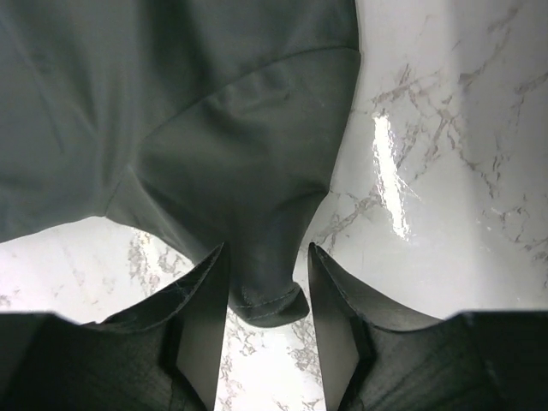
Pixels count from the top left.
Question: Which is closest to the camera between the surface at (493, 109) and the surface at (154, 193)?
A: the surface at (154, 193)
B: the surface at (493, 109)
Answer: B

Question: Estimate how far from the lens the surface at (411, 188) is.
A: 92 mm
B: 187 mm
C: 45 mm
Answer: B

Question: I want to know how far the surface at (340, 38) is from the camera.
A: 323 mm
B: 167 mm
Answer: B

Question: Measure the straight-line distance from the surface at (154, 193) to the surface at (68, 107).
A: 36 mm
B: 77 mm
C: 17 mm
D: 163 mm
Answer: B

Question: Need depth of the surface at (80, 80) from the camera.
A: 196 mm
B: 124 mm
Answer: A

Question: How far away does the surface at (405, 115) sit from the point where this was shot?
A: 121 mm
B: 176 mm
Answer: B

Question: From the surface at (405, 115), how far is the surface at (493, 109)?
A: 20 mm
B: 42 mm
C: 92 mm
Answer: B

